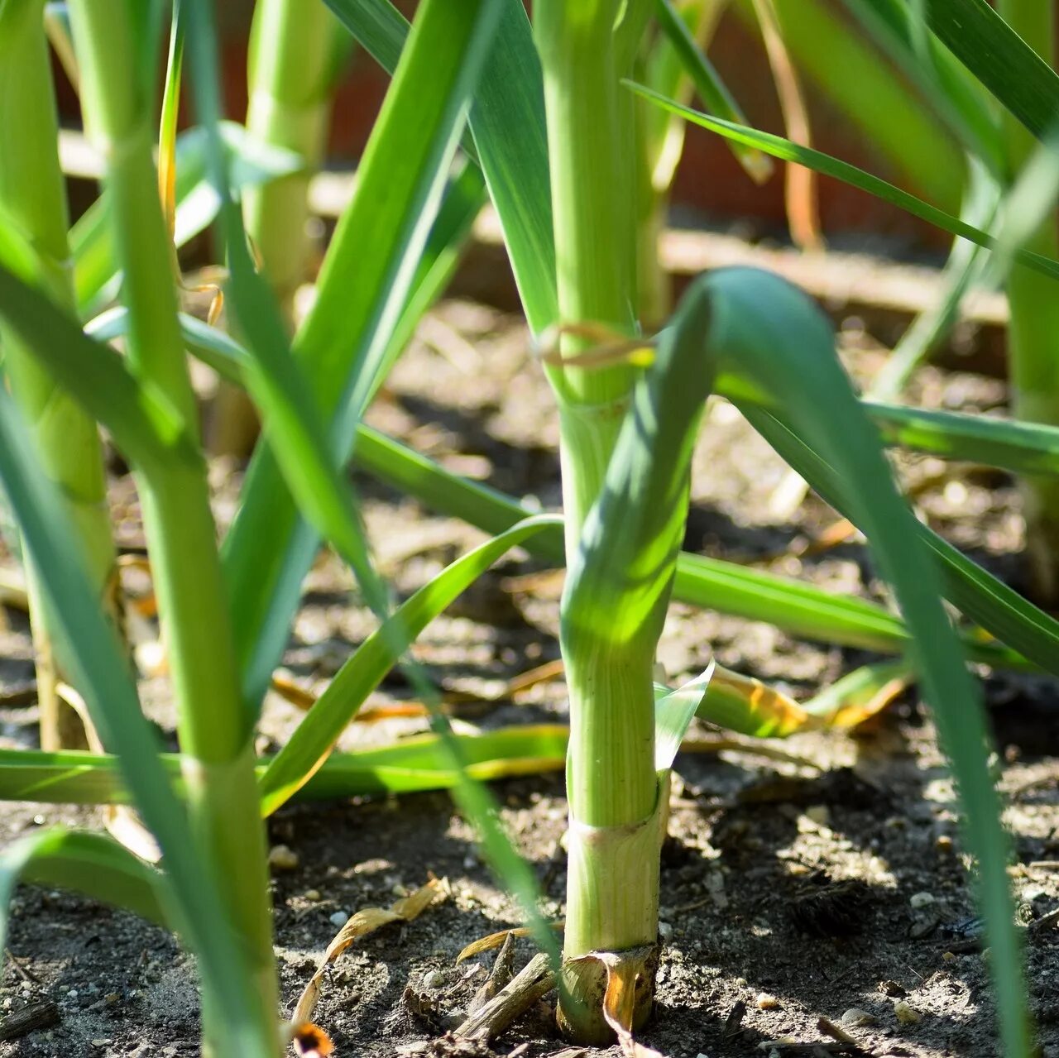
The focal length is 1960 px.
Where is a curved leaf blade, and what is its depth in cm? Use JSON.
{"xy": [377, 666], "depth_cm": 39.4}
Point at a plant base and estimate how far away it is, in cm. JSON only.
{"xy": [607, 993], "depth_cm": 40.2}
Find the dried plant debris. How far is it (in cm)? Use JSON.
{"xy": [363, 929], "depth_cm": 45.0}
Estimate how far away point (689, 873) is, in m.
0.500
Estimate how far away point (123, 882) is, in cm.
35.2
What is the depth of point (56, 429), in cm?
47.5
